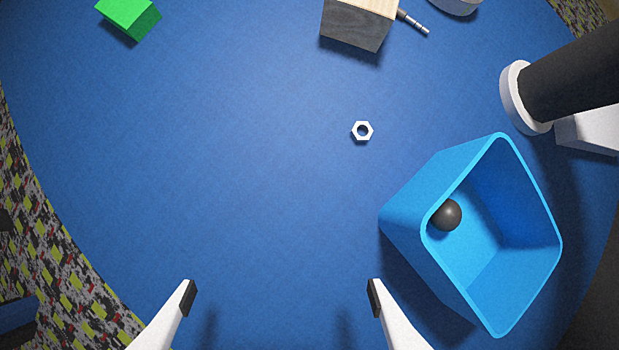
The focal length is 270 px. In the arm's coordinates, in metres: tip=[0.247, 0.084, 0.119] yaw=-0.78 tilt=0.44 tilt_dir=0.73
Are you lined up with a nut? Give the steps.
Nut: pixel (366, 127)
Going straight down, the gripper lands at: (284, 255)
Gap right in the image ≈ 0.070 m
Gap up in the image ≈ 0.104 m
Image right, in the arm's axes = (cos(yaw), sin(yaw)) = (cos(-0.78), sin(-0.78)) = (0.711, -0.703)
Image up, in the arm's axes = (-sin(yaw), cos(yaw)) = (0.703, 0.711)
Move = gap right × image right + gap up × image up = 0.070 × (0.711, -0.703) + 0.104 × (0.703, 0.711) = (0.123, 0.025) m
New position = tip + move = (0.247, 0.084) + (0.123, 0.025) = (0.370, 0.109) m
Distance to move = √(0.123² + 0.025²) = 0.126 m
Lined up (within 0.02 m)? 0.126 ≥ 0.02, so no
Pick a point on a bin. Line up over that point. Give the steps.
Bin: pixel (488, 235)
Going straight down, the gripper lands at: (284, 255)
Gap right in the image ≈ 0.199 m
Gap up in the image ≈ 0.002 m
Image right, in the arm's axes = (cos(yaw), sin(yaw)) = (cos(-0.78), sin(-0.78)) = (0.711, -0.703)
Image up, in the arm's axes = (-sin(yaw), cos(yaw)) = (0.703, 0.711)
Move = gap right × image right + gap up × image up = 0.199 × (0.711, -0.703) + 0.002 × (0.703, 0.711) = (0.143, -0.138) m
New position = tip + move = (0.247, 0.084) + (0.143, -0.138) = (0.390, -0.054) m
Distance to move = √(0.143² + (-0.138)²) = 0.199 m
Lined up before moving (within 0.02 m)? 0.199 ≥ 0.02, so no
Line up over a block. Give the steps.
Block: pixel (358, 21)
Going straight down, the gripper lands at: (284, 255)
Gap right in the image ≈ 0.063 m
Gap up in the image ≈ 0.188 m
Image right, in the arm's axes = (cos(yaw), sin(yaw)) = (cos(-0.78), sin(-0.78)) = (0.711, -0.703)
Image up, in the arm's axes = (-sin(yaw), cos(yaw)) = (0.703, 0.711)
Move = gap right × image right + gap up × image up = 0.063 × (0.711, -0.703) + 0.188 × (0.703, 0.711) = (0.177, 0.089) m
New position = tip + move = (0.247, 0.084) + (0.177, 0.089) = (0.424, 0.173) m
Distance to move = √(0.177² + 0.089²) = 0.198 m
Lined up before moving (within 0.02 m)? 0.198 ≥ 0.02, so no
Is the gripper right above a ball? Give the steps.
Ball: pixel (447, 216)
Going straight down, the gripper lands at: (284, 255)
Gap right in the image ≈ 0.128 m
Gap up in the image ≈ 0.028 m
Image right, in the arm's axes = (cos(yaw), sin(yaw)) = (cos(-0.78), sin(-0.78)) = (0.711, -0.703)
Image up, in the arm's axes = (-sin(yaw), cos(yaw)) = (0.703, 0.711)
Move = gap right × image right + gap up × image up = 0.128 × (0.711, -0.703) + 0.028 × (0.703, 0.711) = (0.111, -0.070) m
New position = tip + move = (0.247, 0.084) + (0.111, -0.070) = (0.358, 0.014) m
Distance to move = √(0.111² + (-0.070)²) = 0.131 m
Lined up (within 0.02 m)? 0.131 ≥ 0.02, so no
